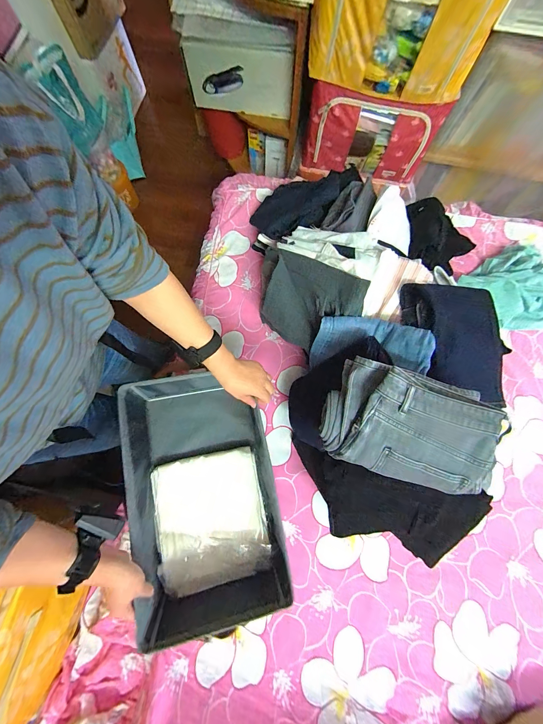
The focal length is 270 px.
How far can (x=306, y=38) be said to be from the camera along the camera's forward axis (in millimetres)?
849

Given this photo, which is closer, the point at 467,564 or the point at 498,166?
the point at 467,564

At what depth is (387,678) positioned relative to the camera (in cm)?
62.0

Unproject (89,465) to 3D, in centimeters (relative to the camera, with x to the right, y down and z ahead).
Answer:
(-53.6, 30.5, 80.0)

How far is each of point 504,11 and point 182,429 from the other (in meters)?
1.417

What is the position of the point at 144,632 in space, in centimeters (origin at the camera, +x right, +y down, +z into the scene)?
(-22.2, 47.4, 47.6)

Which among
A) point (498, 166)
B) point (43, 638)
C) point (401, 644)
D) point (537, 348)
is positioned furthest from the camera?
point (498, 166)

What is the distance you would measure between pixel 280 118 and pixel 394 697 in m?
1.859

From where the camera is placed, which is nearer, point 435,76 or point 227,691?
point 227,691

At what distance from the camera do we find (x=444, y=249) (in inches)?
33.80

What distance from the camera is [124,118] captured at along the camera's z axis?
1.440 meters

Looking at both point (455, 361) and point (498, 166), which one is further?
point (498, 166)

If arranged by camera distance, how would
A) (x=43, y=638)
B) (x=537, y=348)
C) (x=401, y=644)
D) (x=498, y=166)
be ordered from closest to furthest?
1. (x=43, y=638)
2. (x=401, y=644)
3. (x=537, y=348)
4. (x=498, y=166)

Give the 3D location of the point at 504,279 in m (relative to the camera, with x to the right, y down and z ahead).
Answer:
(0.669, -0.237, 0.781)

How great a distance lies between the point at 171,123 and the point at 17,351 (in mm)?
2301

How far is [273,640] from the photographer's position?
0.637 meters

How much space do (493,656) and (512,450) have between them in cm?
47.4

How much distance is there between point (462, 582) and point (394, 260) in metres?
0.790

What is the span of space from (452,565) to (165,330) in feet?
2.836

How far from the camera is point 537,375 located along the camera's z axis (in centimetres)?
78.1

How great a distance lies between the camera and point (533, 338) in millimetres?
798

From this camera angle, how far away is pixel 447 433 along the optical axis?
0.439 metres

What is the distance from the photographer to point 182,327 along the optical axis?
434mm
